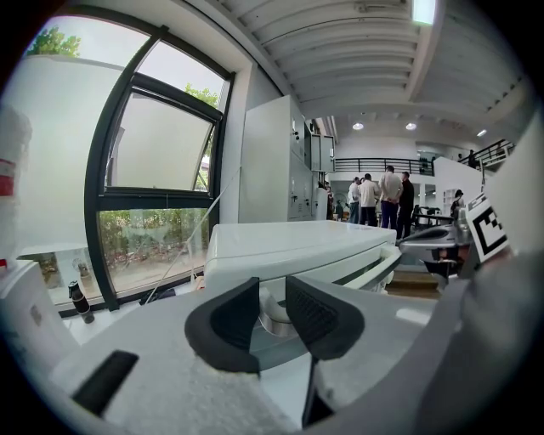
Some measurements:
Input: distance from camera to point [273, 169]? [mm] Roughly is fine. Return JSON.
Output: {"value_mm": 816}
Input: Which one is less deep in the scene, point [343, 103] or point [253, 227]? Return JSON.
Output: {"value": "point [253, 227]"}
Input: I need to know: is point [229, 268] nearer the camera than point [261, 178] is? Return JSON.
Output: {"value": true}
Input: camera to point [229, 138] distance pls
[mm] Roughly is fine. Return JSON.
Output: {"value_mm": 1029}
Input: How far away from the viewer does point [372, 200] sit? [mm] Roughly is fine. Return JSON.
Output: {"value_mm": 2781}
